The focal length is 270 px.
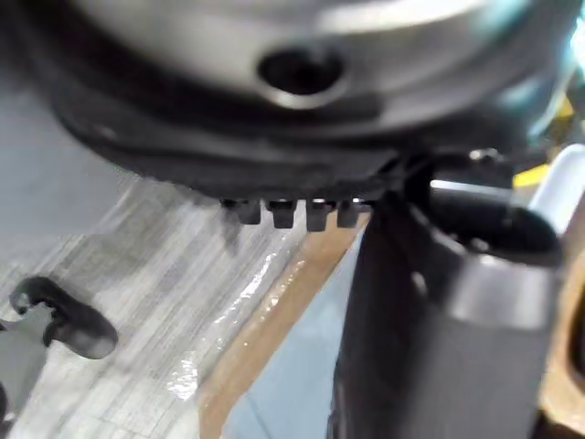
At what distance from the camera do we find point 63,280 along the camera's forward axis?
51.3 centimetres

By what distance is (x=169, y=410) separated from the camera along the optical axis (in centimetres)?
61.7

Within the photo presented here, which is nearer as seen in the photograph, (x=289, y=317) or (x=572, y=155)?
(x=572, y=155)

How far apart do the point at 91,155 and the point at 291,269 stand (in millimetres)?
539

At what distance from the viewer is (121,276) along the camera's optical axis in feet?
1.791

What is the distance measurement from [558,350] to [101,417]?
2.561ft

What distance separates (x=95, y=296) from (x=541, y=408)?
683 millimetres

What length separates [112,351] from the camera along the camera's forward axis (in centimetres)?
55.8

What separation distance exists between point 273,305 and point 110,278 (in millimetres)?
328

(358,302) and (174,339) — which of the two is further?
(174,339)

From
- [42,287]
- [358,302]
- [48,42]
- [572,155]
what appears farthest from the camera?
[42,287]

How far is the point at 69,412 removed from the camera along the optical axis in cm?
54.3

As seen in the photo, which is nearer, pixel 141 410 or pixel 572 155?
pixel 572 155

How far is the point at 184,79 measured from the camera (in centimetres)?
4.6

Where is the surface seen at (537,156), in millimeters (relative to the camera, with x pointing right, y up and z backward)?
(51, 17, -59)

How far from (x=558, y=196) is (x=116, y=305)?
701 millimetres

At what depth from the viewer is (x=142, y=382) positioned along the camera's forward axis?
58.6 cm

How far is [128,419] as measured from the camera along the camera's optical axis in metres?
0.586

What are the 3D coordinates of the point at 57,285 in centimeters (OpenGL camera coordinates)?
(-45.7, -9.7, -50.1)

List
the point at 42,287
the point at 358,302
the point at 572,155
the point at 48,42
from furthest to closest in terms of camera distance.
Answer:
the point at 42,287 > the point at 572,155 > the point at 358,302 > the point at 48,42

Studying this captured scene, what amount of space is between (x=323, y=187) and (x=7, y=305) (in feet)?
2.309

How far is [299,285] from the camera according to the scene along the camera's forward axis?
0.541 meters

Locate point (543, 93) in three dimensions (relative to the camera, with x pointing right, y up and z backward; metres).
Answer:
(0.043, 0.025, -0.048)
